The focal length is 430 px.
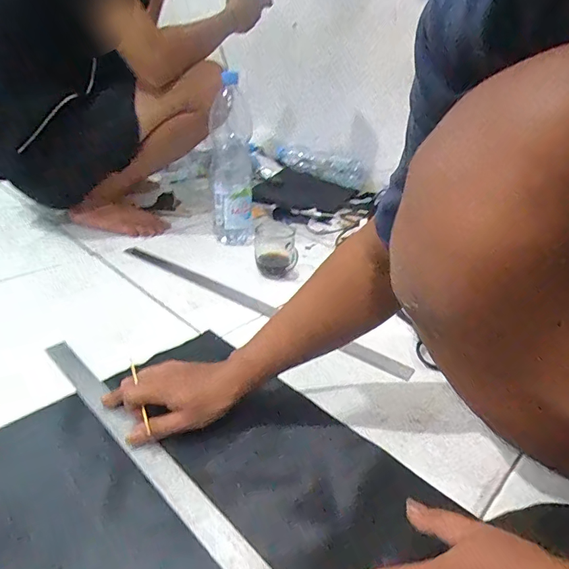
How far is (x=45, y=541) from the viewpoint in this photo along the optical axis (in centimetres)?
37.7

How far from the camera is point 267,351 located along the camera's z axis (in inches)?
18.25

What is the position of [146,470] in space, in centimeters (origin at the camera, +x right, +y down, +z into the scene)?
(-14.1, 19.1, 43.6)

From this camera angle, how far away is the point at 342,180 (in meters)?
1.288

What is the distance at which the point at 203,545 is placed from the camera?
375mm

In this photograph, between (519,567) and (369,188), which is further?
(369,188)

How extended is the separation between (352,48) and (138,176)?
731mm

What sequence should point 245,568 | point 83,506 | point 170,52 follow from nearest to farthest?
point 245,568
point 83,506
point 170,52

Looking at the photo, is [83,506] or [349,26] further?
[349,26]

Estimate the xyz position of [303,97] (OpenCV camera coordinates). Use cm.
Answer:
(6.2, -62.3, 141.5)

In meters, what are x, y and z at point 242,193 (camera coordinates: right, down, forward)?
(-0.085, -0.186, 0.870)

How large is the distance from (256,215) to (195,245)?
0.741 ft

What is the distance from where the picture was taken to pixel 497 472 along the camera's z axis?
0.445m

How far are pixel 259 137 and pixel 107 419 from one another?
114.9 centimetres

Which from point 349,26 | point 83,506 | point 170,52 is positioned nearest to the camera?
point 83,506

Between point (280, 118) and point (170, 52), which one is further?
point (280, 118)

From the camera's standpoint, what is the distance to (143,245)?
888mm

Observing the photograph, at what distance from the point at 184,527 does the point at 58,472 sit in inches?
5.67

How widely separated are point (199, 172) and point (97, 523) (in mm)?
1139

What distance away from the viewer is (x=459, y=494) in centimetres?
42.9

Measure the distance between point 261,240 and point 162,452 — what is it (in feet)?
1.464

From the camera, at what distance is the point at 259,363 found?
465 mm

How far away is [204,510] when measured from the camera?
1.306 feet
